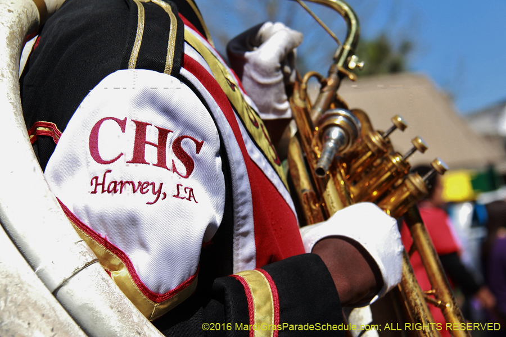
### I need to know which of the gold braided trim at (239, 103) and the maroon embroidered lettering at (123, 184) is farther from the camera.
The gold braided trim

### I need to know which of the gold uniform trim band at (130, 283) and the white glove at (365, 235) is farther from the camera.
The white glove

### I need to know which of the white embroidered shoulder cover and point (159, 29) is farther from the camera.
Point (159, 29)

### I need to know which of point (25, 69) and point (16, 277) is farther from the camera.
Point (25, 69)

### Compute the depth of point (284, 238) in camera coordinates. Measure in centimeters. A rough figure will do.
About 66 centimetres

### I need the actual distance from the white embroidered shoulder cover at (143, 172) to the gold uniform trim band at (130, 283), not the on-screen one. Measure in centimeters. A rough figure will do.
About 9 centimetres

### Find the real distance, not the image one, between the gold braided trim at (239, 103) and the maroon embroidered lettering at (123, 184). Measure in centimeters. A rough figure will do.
About 23 centimetres

